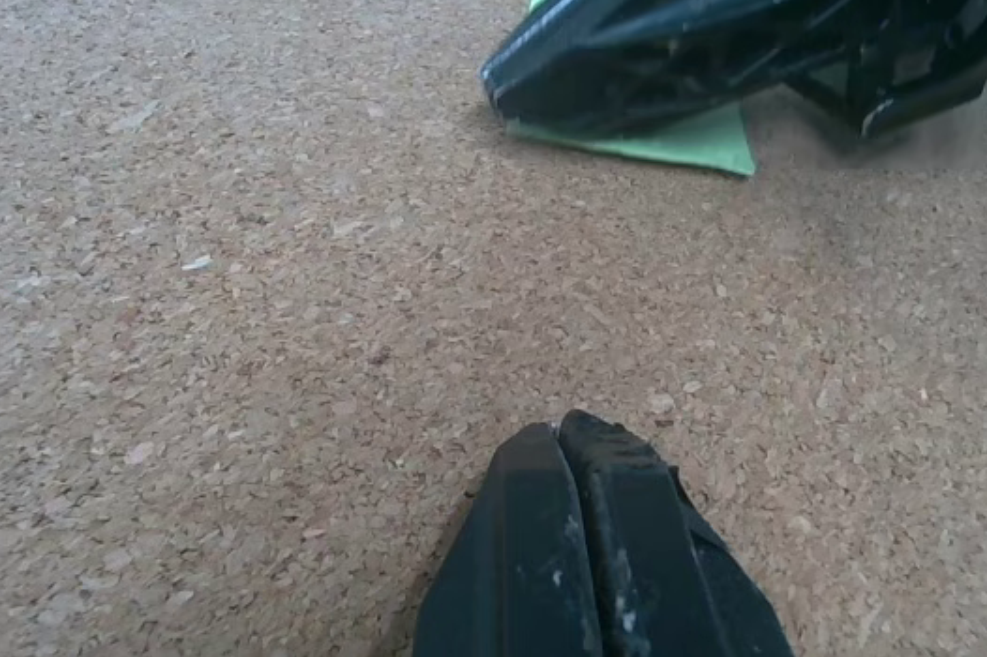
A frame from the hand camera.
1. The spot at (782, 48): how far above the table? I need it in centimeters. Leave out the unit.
2.7
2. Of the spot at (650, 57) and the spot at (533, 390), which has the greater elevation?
spot at (650, 57)
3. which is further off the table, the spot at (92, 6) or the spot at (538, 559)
spot at (538, 559)
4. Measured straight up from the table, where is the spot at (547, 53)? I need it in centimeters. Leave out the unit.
2.1
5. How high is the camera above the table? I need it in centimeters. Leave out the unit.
8.9
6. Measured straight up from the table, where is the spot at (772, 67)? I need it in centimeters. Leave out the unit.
2.4
